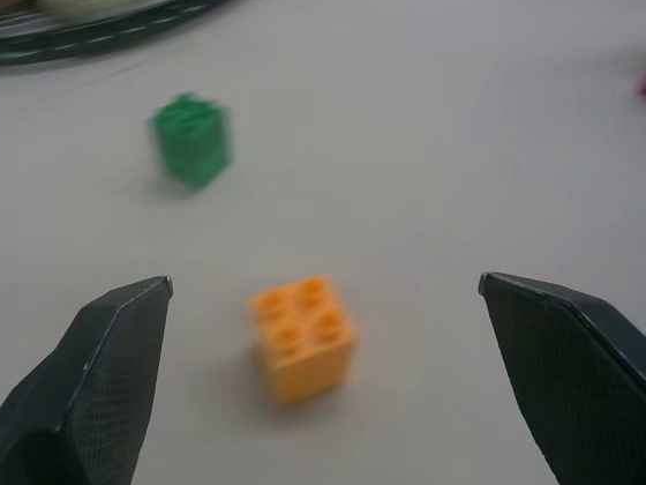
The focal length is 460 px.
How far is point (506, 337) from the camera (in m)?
0.090
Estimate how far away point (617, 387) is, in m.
0.061
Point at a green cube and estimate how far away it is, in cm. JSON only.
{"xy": [190, 127], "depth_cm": 22.7}
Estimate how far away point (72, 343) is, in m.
0.066
